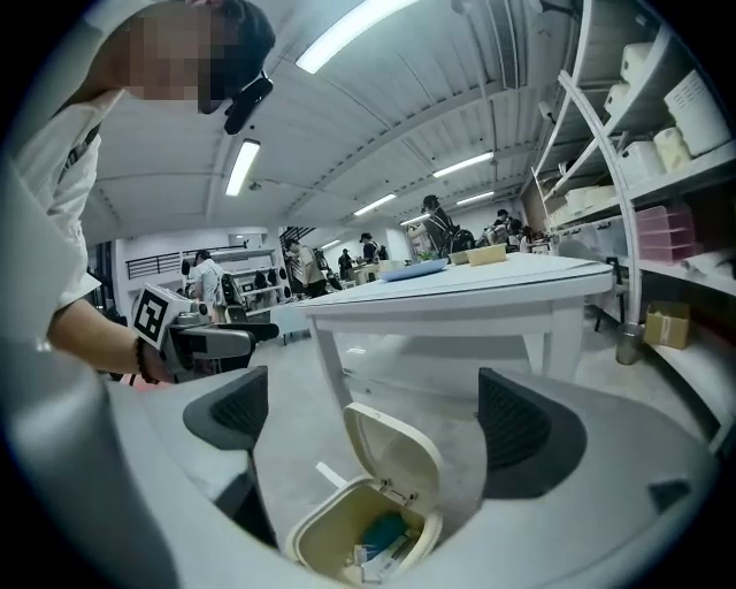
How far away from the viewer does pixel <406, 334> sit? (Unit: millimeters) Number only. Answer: 277
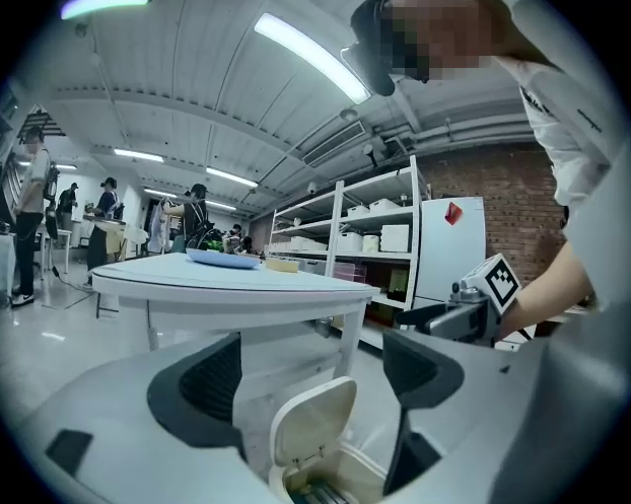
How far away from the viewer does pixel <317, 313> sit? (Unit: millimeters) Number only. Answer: 319
